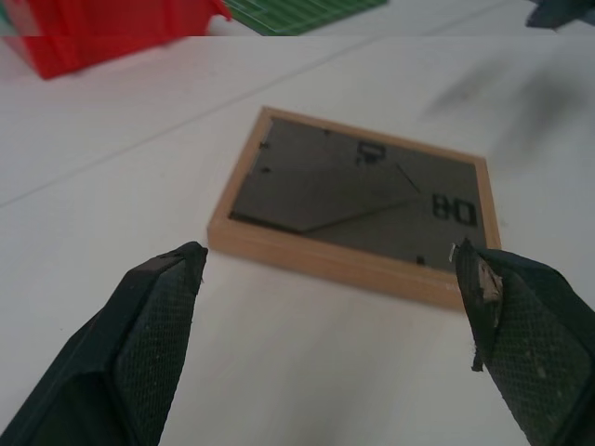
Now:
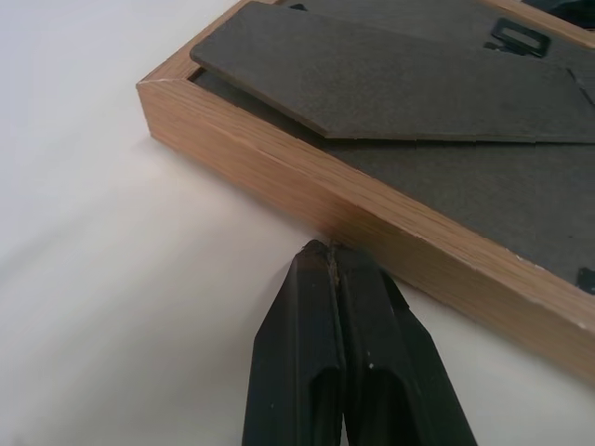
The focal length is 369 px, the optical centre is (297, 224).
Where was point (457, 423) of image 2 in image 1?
on the gripper
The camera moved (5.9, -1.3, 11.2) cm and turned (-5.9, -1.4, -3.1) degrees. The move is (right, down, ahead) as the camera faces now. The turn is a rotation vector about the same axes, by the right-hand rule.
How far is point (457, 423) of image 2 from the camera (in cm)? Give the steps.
In image 1: it moves with the camera, so can't triangulate
Depth ≈ 5.4 cm
